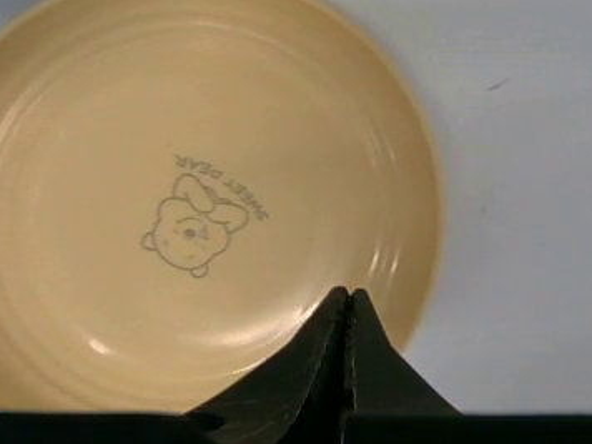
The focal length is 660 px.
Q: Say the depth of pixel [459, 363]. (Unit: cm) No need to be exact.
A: 32 centimetres
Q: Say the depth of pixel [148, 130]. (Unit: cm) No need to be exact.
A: 26 centimetres
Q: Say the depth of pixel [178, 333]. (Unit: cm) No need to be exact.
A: 28 centimetres
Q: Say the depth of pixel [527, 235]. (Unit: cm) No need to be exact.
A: 32 centimetres
